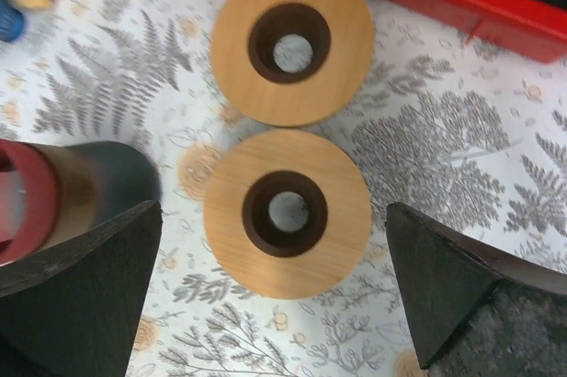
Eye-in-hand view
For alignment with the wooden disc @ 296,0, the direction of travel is right.
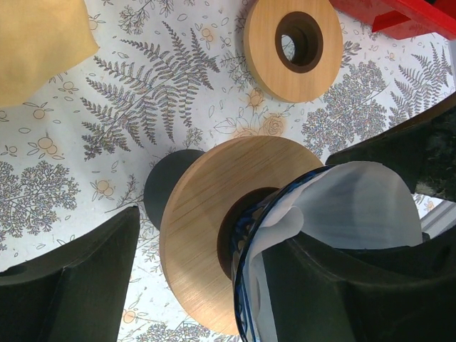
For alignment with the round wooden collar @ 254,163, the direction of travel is right.
